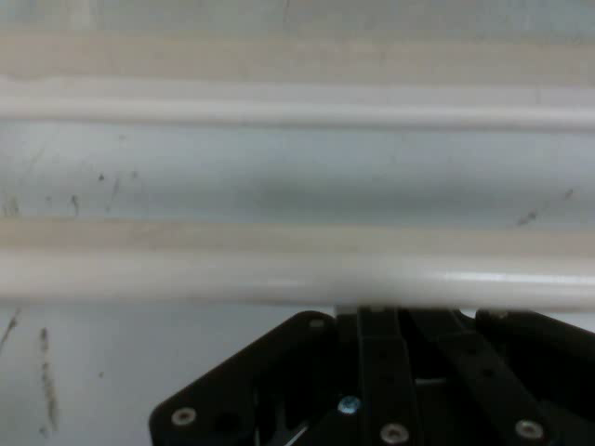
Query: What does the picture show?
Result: A black gripper is close to two pale horizontal bars in front of a scuffed, light-coloured surface.
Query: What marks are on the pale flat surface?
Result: Dark scuffs and specks
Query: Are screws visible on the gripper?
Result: Yes, several are visible
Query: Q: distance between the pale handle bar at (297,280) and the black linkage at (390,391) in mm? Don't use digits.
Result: forty millimetres
